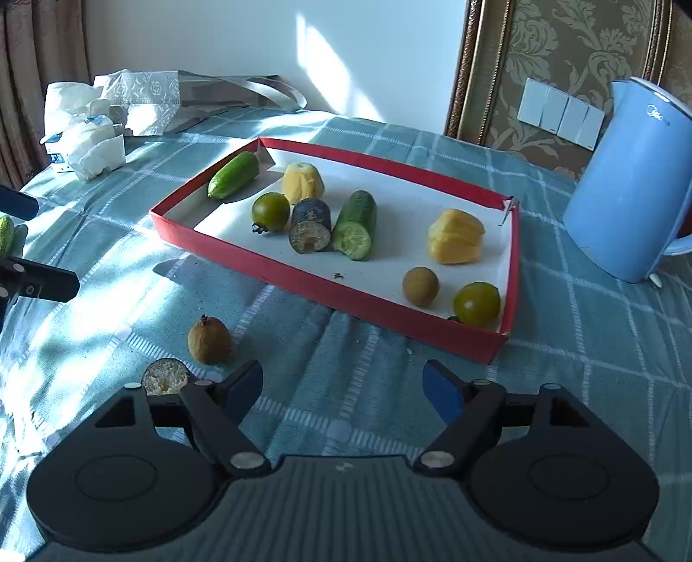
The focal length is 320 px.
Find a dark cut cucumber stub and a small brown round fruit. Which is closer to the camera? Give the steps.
Dark cut cucumber stub: at (354, 229), depth ≈ 25.4 cm
Small brown round fruit: at (421, 285), depth ≈ 22.5 cm
Compare the depths: 22.5 < 25.4
Closer: small brown round fruit
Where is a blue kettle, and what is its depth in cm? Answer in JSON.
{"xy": [609, 223], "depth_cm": 27.2}
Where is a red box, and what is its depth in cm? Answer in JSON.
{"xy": [476, 344], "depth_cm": 19.5}
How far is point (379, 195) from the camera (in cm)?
33.5
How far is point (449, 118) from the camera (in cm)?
52.4
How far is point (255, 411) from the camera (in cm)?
18.1
